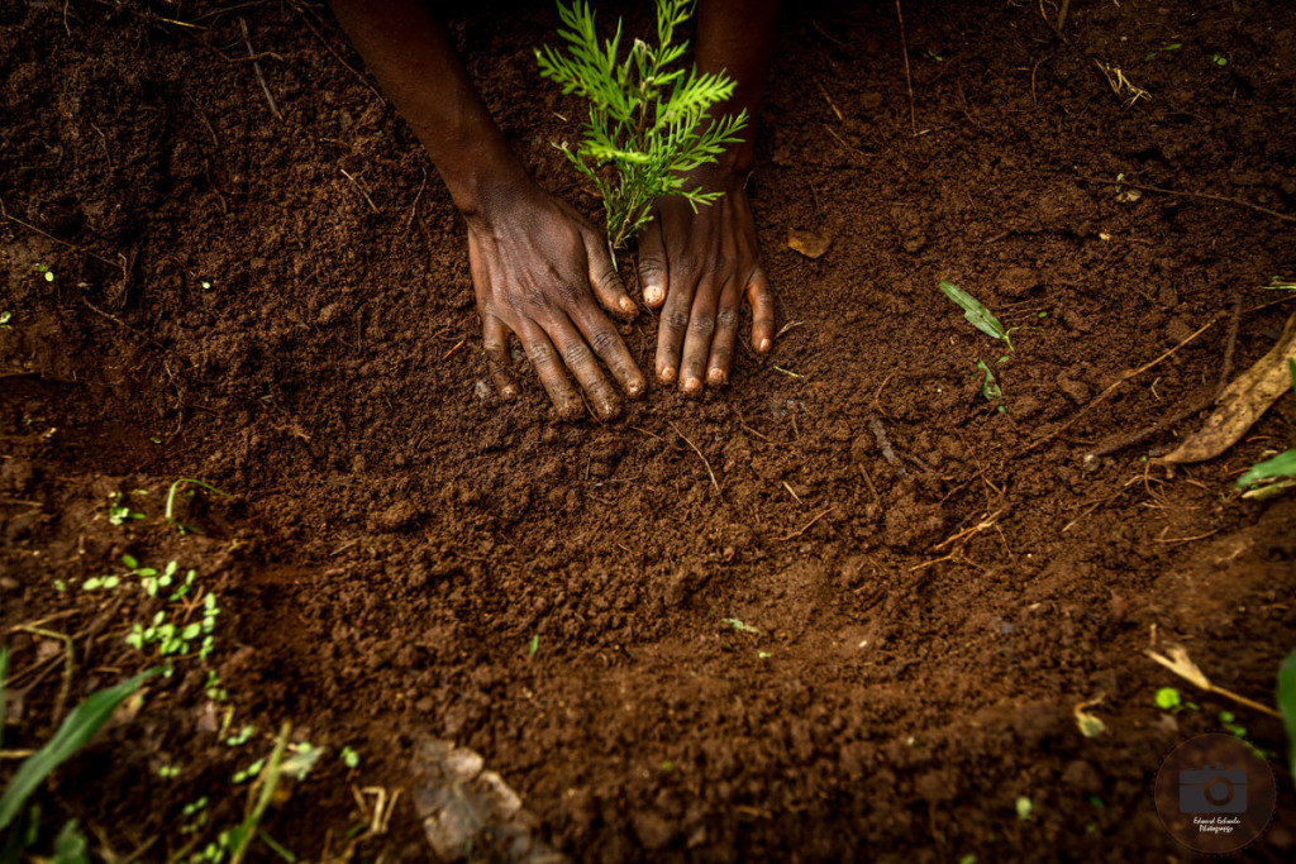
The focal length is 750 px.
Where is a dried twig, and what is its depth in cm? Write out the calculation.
Location: (260, 72)
Edges: (238, 19), (280, 122)
Size in the image = sqrt((280 - 238)^2 + (122 - 19)^2) = 111 px
Physical size ≈ 8.9 cm
Distance from the camera = focal length * physical size / size in the image = 750 * 8.9 / 111 = 60.1 cm
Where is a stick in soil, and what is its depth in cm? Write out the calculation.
Location: (1191, 407)
Edges: (1086, 462), (1240, 320)
Size in the image = sqrt((1240 - 1086)^2 + (462 - 320)^2) = 209 px
Physical size ≈ 15.2 cm
Distance from the camera = focal length * physical size / size in the image = 750 * 15.2 / 209 = 54.5 cm
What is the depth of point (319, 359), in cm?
59.6
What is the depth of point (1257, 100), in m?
0.599
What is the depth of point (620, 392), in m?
0.600
